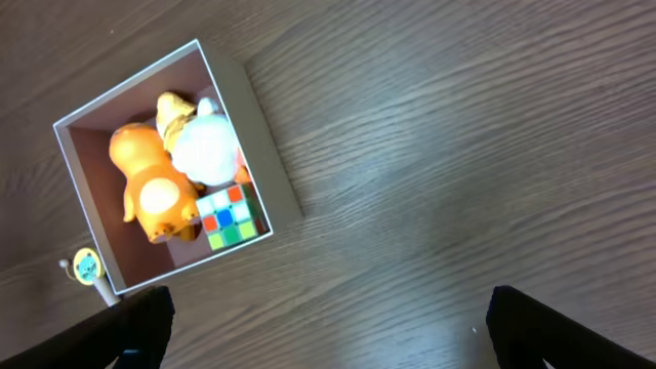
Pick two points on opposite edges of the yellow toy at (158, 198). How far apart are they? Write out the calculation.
Actual size ~ 13.5 cm
Edge pixels: (142, 124), (167, 239)
Size in pixels = sqrt((167 - 142)**2 + (239 - 124)**2) = 118 px
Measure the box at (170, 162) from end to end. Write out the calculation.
Actual size ~ 21.4 cm
Edge pixels: (79, 198), (267, 125)
Size in pixels = sqrt((267 - 79)**2 + (198 - 125)**2) = 202 px
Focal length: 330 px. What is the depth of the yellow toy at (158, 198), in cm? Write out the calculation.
Distance = focal length * actual size / size in pixels = 330 * 13.5 / 118 = 37.8 cm
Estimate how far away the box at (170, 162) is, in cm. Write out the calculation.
Distance = focal length * actual size / size in pixels = 330 * 21.4 / 202 = 35.0 cm
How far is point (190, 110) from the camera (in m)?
0.364
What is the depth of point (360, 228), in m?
0.369
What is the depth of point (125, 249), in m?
0.374
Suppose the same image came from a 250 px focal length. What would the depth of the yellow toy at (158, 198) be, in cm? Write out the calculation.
Distance = focal length * actual size / size in pixels = 250 * 13.5 / 118 = 28.6 cm
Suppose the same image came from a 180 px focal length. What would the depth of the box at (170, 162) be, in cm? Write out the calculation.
Distance = focal length * actual size / size in pixels = 180 * 21.4 / 202 = 19.1 cm
